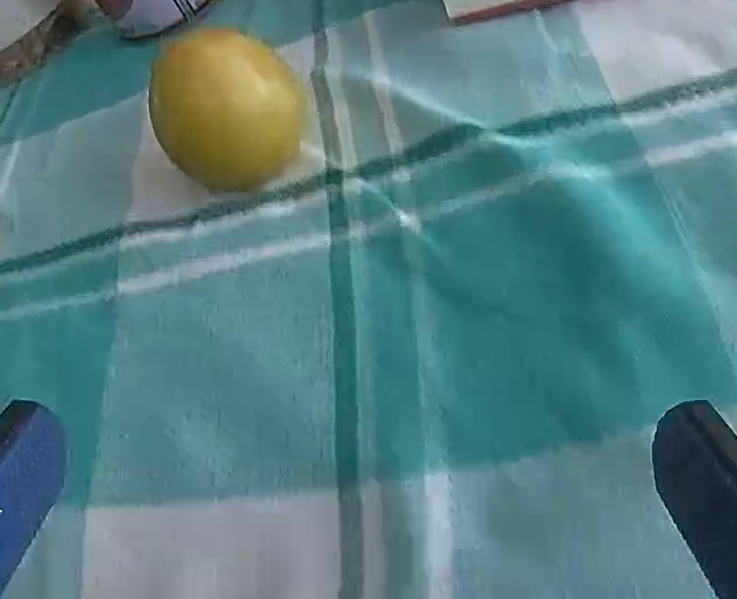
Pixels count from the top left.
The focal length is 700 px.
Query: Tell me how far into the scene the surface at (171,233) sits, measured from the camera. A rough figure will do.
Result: 228 mm
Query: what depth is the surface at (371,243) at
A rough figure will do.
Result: 197 mm
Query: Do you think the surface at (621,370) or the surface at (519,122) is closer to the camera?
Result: the surface at (621,370)
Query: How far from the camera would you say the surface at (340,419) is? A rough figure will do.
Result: 174 mm
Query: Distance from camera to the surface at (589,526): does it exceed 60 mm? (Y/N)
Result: Y
